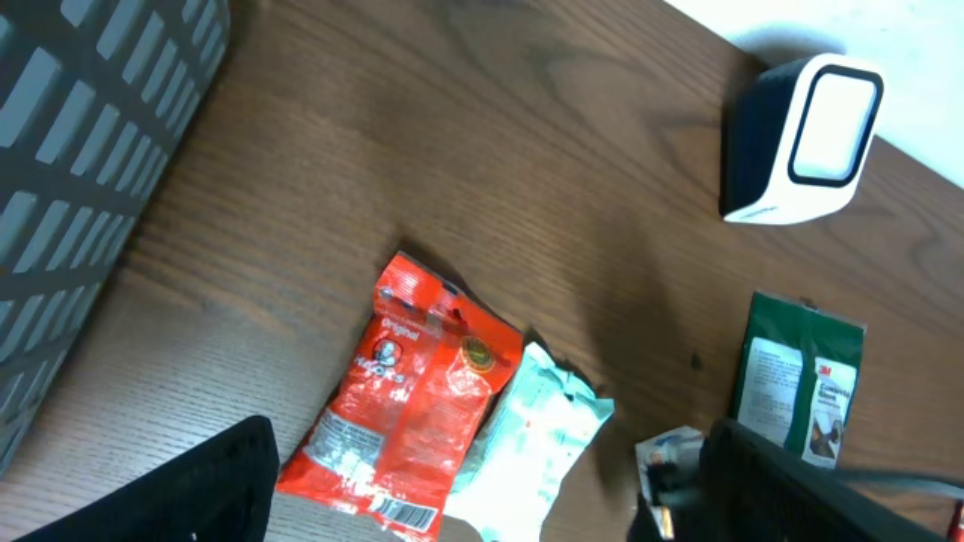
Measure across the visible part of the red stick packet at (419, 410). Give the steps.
Real size ≈ 9.0 cm
Endpoints: (346, 374), (471, 437)
Size in the image = √((471 − 346)² + (437 − 374)²) = 140 px
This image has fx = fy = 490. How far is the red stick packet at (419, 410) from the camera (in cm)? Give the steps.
Depth = focal length × real size ÷ size in the image = 490 × 9.0 ÷ 140 = 31.5 cm
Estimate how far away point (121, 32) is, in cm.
15.3
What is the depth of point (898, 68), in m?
0.40
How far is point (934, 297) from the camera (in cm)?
50.7
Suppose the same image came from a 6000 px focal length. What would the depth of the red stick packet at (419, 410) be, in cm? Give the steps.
Depth = focal length × real size ÷ size in the image = 6000 × 9.0 ÷ 140 = 385.7 cm
